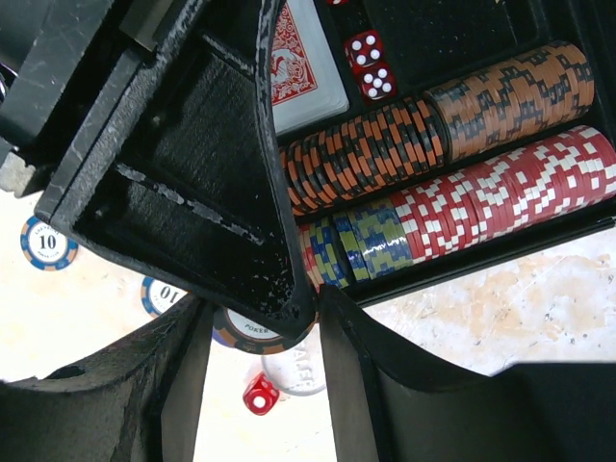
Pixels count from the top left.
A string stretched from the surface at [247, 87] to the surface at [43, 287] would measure 241 millimetres.
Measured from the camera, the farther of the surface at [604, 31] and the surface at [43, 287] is the surface at [43, 287].
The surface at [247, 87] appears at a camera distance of 107 millimetres.
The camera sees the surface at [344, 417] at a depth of 100 millimetres.
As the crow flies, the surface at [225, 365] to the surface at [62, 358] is 115 millimetres.
